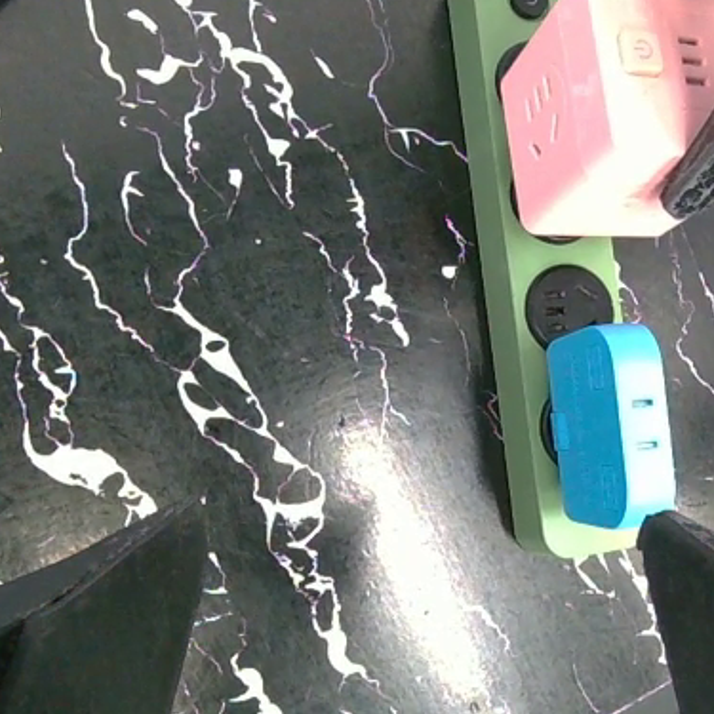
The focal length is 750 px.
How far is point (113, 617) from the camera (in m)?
0.102
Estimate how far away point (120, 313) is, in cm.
26.9
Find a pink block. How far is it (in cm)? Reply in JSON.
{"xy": [640, 46], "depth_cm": 20.4}
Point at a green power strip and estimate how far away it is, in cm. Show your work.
Pixel: (488, 27)
Edges: (480, 262), (612, 245)
Size in pixels = √((612 - 480)² + (262 - 245)²) = 133 px
Physical size ≈ 5.2 cm
Distance = focal length × physical size / size in pixels = 750 × 5.2 / 133 = 29.3 cm
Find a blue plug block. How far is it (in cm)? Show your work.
Pixel: (608, 370)
Edges: (598, 325), (623, 528)
Size in pixels = √((623 - 598)² + (528 - 325)²) = 205 px
Physical size ≈ 6.2 cm
Distance = focal length × physical size / size in pixels = 750 × 6.2 / 205 = 22.7 cm
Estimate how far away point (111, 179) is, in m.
0.271
